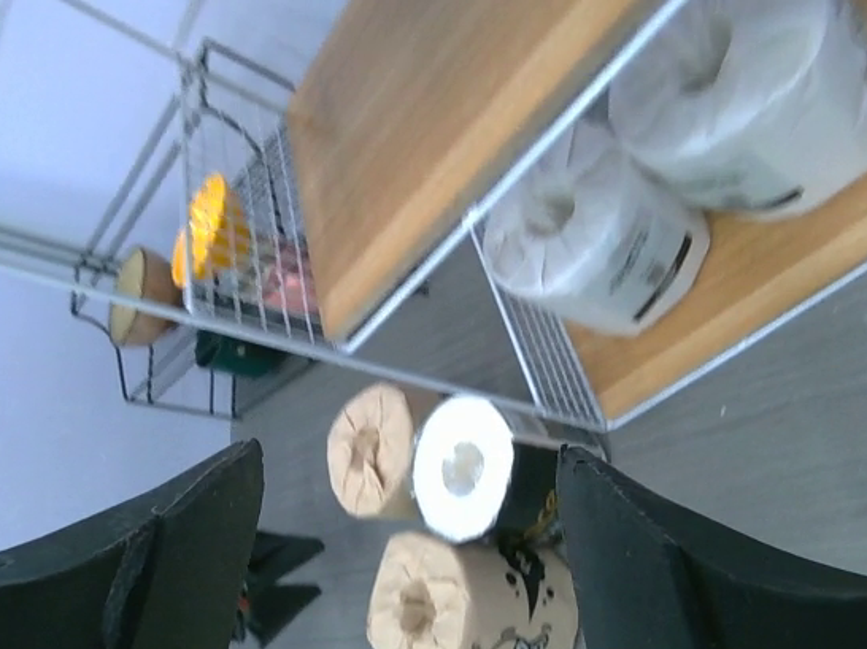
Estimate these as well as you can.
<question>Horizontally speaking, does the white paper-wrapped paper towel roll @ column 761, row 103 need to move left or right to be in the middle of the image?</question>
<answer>Left.</answer>
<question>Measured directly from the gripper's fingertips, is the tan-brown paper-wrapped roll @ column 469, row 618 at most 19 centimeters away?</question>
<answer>No.</answer>
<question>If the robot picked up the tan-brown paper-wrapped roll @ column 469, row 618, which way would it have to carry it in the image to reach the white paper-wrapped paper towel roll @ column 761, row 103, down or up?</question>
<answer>Up.</answer>
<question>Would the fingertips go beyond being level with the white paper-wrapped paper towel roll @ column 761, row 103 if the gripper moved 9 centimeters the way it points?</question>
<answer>No.</answer>
